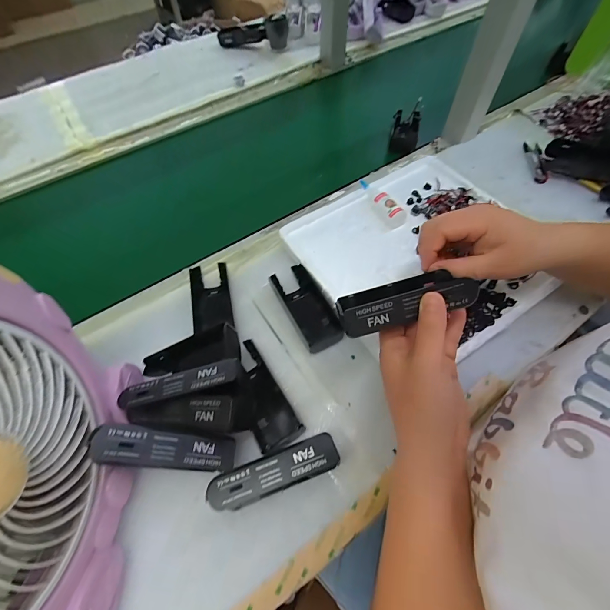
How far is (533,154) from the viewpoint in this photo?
1.708 feet

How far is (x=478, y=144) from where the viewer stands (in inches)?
21.39

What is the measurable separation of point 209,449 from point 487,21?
1.972 feet

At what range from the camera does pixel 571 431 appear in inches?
7.33

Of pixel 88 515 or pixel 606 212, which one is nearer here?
pixel 88 515

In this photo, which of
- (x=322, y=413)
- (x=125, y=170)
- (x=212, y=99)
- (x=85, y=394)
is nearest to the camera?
(x=85, y=394)

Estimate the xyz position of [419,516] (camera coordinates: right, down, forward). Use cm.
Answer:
(8.4, 15.6, 23.8)

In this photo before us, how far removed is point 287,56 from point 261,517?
0.82 m

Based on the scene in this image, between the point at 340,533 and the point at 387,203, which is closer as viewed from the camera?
the point at 340,533

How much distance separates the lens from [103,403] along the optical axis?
0.909 feet

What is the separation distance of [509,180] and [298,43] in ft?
1.73

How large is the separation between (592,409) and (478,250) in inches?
5.86

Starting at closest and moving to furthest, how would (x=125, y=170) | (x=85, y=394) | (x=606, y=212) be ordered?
(x=85, y=394), (x=606, y=212), (x=125, y=170)

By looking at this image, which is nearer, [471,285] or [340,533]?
[471,285]

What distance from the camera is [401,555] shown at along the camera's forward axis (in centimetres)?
23.4

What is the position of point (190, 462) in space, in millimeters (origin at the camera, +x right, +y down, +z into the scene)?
(-89, 123, 251)

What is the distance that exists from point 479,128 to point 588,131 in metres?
0.16

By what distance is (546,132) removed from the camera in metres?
0.56

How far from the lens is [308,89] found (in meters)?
0.66

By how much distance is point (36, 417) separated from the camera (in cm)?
21.5

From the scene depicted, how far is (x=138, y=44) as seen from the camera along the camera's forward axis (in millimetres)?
1205

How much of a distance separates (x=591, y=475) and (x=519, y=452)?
39mm

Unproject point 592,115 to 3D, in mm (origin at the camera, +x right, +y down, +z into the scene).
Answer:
(477, -314, 537)
